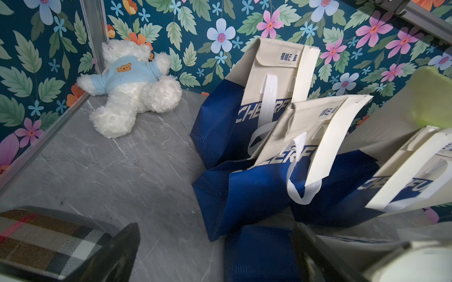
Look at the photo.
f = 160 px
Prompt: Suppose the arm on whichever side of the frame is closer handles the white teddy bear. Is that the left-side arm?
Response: yes

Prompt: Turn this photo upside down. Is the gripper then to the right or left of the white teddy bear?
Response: left

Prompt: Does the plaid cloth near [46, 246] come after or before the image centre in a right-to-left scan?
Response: after

